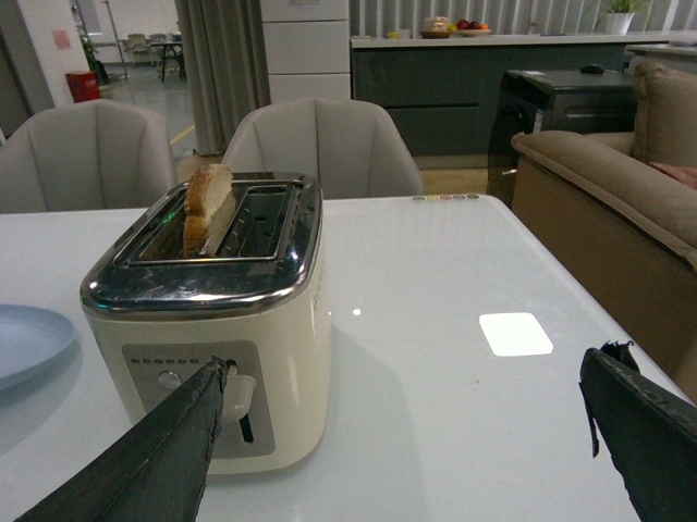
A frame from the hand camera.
Weighing the spot at pixel column 222, row 424 against the toaster @ column 207, row 326 for camera distance, the nearer is the toaster @ column 207, row 326.
Looking through the camera, the brown sofa @ column 610, row 186 is about 1.229m away.
Measured in 3D, the distance from the brown sofa @ column 610, row 186 to the spot at pixel column 94, row 109 is 1.378m.
The distance between the camera and the spot at pixel column 306, row 149 comes out to 1.066m.
The real-world distance between the bread @ column 205, row 201 and the spot at pixel column 85, row 283 is approximately 0.102m.
